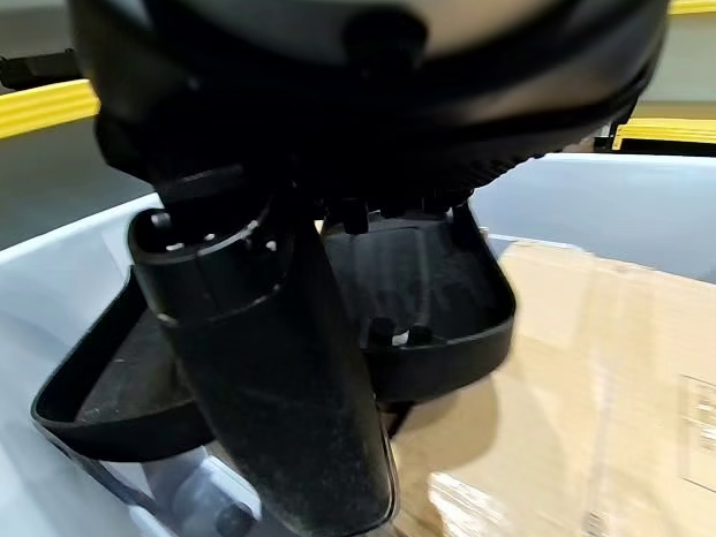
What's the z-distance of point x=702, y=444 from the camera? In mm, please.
166 mm, roughly.
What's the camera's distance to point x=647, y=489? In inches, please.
It's 6.0 in away.
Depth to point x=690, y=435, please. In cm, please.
Roughly 17.0 cm.
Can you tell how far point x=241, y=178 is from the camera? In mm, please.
It's 59 mm away.
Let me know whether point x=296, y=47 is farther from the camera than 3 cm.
Yes
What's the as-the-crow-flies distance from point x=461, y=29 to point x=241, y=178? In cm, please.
Somewhere around 3.8 cm.
